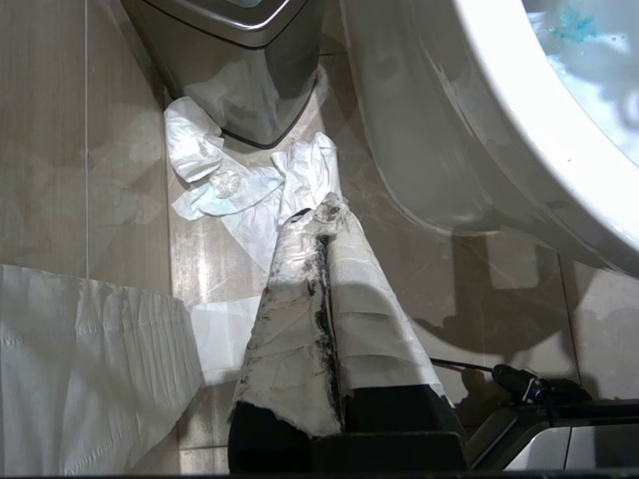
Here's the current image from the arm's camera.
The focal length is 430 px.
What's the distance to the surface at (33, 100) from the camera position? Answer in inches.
Maybe 13.0 in.

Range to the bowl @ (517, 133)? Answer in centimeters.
About 26.9 cm from the camera.

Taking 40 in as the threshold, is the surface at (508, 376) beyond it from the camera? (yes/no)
No

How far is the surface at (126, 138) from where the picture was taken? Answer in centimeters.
It's about 52.3 cm away.

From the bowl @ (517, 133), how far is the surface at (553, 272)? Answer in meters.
Roughly 0.500 m.

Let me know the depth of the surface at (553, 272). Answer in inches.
27.3 in from the camera.

